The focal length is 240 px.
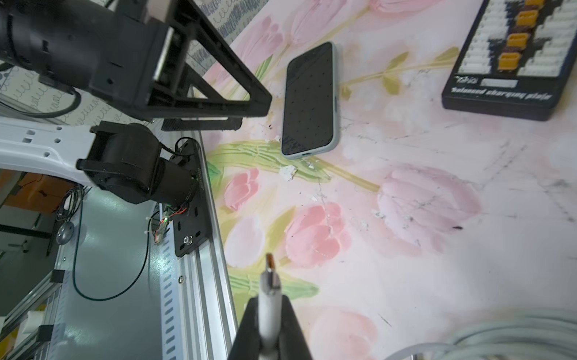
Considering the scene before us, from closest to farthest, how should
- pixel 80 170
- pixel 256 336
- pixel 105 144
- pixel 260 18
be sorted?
pixel 256 336
pixel 80 170
pixel 105 144
pixel 260 18

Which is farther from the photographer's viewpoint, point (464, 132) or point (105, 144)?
point (105, 144)

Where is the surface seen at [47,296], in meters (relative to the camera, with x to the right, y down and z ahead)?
(-0.612, 0.276, 0.571)

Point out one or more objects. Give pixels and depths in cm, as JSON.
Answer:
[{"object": "flowered mat", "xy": [449, 192], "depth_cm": 21.1}, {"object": "pale-cased phone", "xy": [311, 99], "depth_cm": 31.1}, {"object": "white plug", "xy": [269, 279], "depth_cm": 7.5}]

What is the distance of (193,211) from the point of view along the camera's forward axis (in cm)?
36.9

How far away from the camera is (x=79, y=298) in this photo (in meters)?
0.49

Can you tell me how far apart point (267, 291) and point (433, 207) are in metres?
0.19

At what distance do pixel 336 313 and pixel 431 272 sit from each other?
0.08 metres

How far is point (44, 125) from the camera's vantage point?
0.26 meters

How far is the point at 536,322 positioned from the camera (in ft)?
0.53

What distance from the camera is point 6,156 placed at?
24.9cm

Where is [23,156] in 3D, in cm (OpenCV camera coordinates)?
(-30.6, -2.6, 25.2)

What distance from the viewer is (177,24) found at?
0.13 meters

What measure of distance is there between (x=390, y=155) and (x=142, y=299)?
0.41 m

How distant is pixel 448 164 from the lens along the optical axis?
0.715ft

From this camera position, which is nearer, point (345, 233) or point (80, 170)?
point (345, 233)

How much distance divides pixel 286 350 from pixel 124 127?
1.108 feet

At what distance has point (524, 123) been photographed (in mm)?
201
